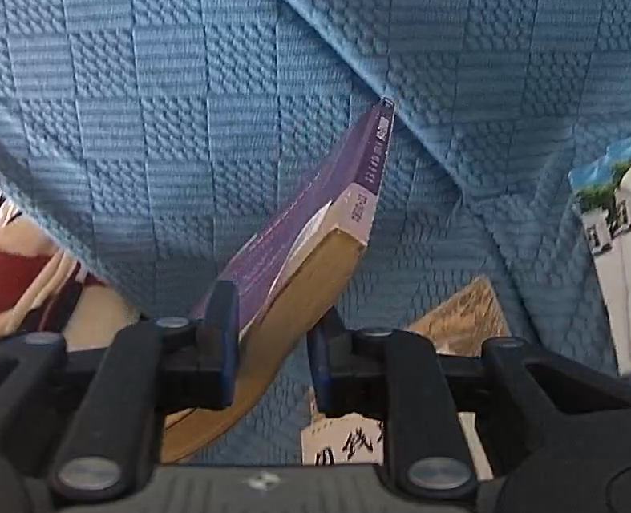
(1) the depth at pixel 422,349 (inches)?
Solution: Approx. 3.7 inches.
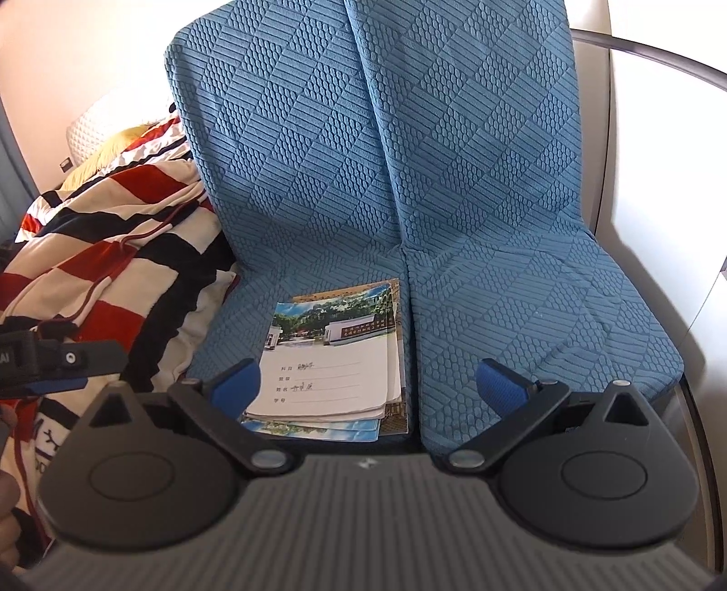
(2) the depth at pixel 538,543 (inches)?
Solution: Approx. 1.3 inches.
